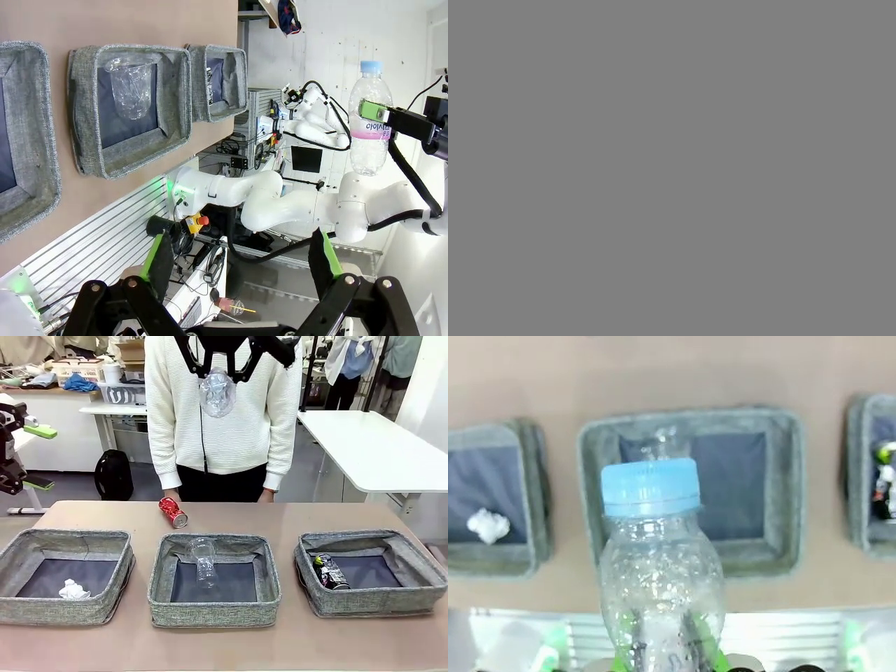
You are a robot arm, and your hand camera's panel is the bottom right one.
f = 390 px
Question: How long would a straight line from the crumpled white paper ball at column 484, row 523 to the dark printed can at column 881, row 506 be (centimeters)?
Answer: They're about 60.5 cm apart.

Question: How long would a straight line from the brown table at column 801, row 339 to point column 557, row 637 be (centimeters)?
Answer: They're about 73.8 cm apart.

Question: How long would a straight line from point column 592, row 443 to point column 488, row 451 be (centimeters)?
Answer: They're about 19.0 cm apart.

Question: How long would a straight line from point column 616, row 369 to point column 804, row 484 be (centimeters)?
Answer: They're about 30.3 cm apart.

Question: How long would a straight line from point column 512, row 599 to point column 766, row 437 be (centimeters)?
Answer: They're about 49.7 cm apart.

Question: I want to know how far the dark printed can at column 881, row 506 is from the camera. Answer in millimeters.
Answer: 526 mm from the camera.

